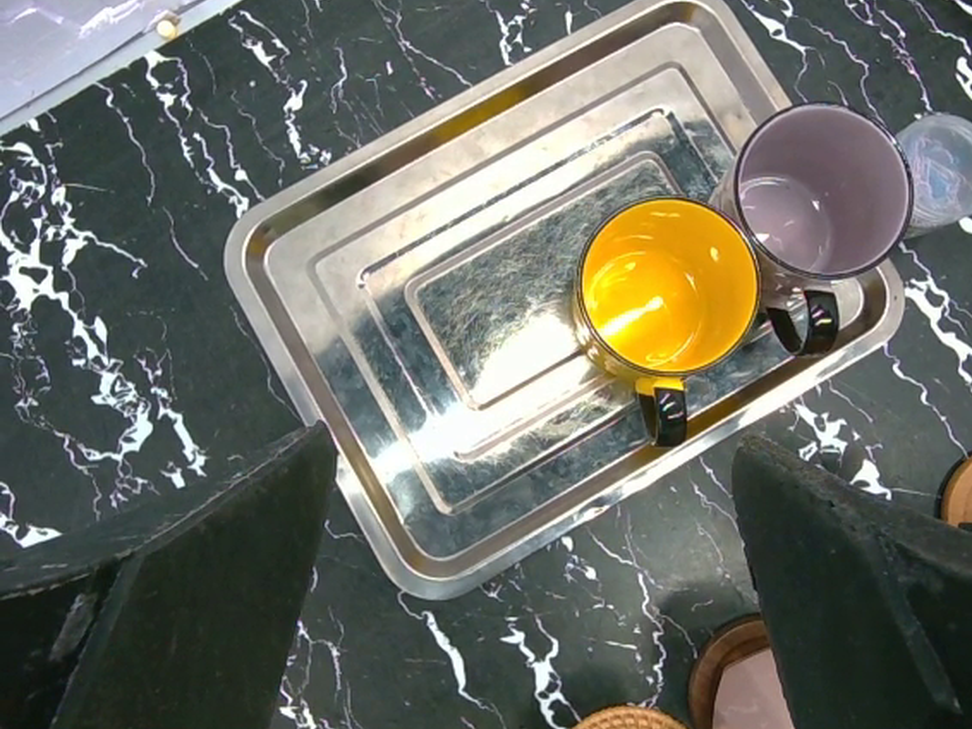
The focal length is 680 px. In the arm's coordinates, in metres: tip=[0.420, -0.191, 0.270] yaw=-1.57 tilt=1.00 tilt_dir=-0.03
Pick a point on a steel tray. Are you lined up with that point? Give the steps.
Steel tray: at (399, 282)
Going straight down, the gripper lands at: (520, 445)
Error right in the picture ≈ -0.073 m
Error up in the picture ≈ 0.097 m
Picture right, in the arm's axes = (cos(yaw), sin(yaw)) = (cos(-1.57), sin(-1.57)) = (0.001, -1.000)
Picture up, in the arm's axes = (-sin(yaw), cos(yaw)) = (1.000, 0.001)
Move = error right × picture right + error up × picture up = -0.073 × (0.001, -1.000) + 0.097 × (1.000, 0.001) = (0.097, 0.073) m
Goal = tip + move = (0.420, -0.191) + (0.097, 0.073) = (0.517, -0.118) m
Distance to move = √(0.097² + 0.073²) = 0.121 m
Lined up (within 0.02 m)? 0.121 ≥ 0.02, so no
